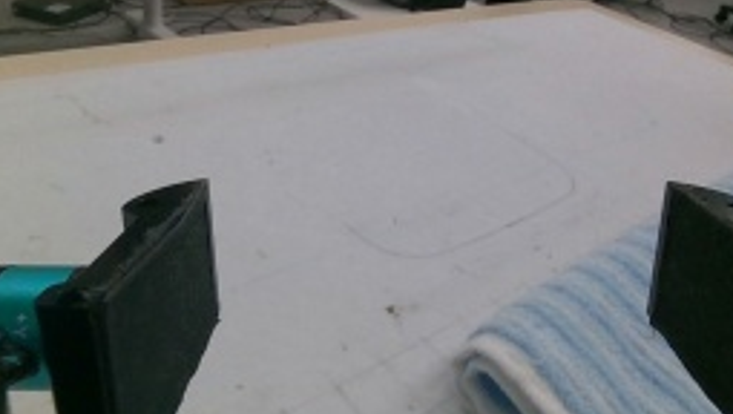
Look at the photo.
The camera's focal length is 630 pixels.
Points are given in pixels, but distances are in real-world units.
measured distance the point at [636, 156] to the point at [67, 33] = 198.3 cm.
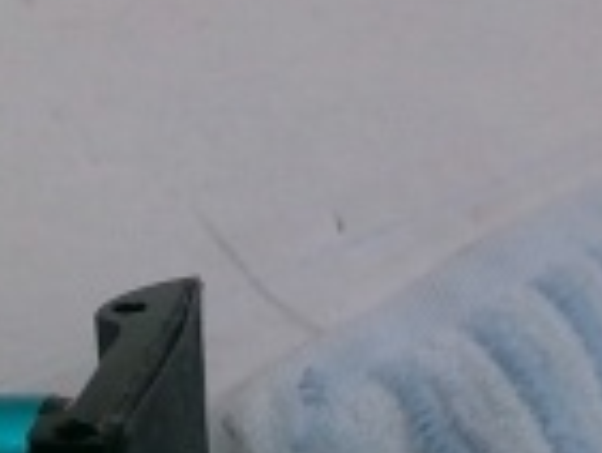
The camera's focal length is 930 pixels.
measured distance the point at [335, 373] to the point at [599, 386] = 4.9 cm.
